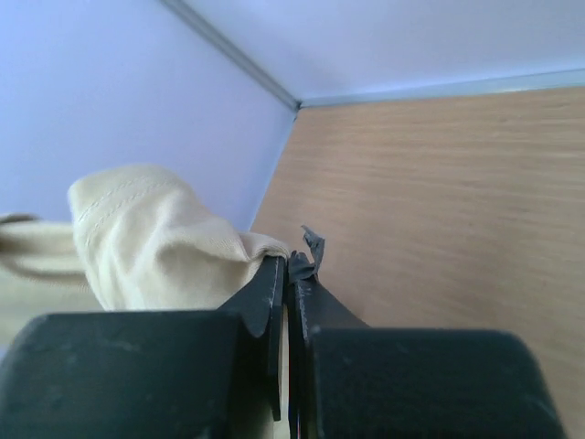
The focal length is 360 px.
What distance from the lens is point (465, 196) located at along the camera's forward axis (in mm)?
554

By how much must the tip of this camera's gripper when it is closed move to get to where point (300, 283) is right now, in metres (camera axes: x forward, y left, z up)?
(-0.042, -0.005, -0.001)

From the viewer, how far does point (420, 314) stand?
534 mm

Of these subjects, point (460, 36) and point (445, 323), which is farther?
point (460, 36)

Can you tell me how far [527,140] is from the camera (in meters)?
0.52

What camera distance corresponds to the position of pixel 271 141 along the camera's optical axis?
0.97 metres

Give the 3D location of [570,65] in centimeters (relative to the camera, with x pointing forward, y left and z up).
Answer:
(51.8, -40.4, 22.4)

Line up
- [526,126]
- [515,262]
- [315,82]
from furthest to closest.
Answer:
[315,82]
[526,126]
[515,262]

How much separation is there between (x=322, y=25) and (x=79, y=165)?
53.1 centimetres

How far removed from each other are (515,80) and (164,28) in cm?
67.2

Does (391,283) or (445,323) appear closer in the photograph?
(445,323)

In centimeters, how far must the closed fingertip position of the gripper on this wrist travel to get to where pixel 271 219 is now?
70.8

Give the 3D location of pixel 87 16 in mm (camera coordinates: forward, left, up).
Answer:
(649, 379, 370)

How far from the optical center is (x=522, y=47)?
522 mm

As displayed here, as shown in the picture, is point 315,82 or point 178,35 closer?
point 178,35

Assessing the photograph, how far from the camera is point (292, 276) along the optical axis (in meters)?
0.11

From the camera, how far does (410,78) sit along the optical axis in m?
0.69

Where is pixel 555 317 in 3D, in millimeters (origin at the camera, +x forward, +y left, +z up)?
(423, -312, -118)

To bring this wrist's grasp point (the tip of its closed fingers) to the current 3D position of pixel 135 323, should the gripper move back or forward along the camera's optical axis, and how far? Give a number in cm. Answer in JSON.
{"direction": "back", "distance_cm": 11.5}

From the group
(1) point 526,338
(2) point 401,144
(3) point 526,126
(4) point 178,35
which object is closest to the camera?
(1) point 526,338

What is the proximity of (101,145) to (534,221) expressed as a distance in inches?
29.73

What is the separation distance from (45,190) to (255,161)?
0.47 metres

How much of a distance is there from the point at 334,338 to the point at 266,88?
0.95 m

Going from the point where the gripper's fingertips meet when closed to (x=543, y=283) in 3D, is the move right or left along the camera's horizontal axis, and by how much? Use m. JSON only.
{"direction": "right", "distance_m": 0.315}

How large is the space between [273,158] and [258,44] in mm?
294

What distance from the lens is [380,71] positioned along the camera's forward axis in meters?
0.71

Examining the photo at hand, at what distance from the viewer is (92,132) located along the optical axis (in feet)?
2.26
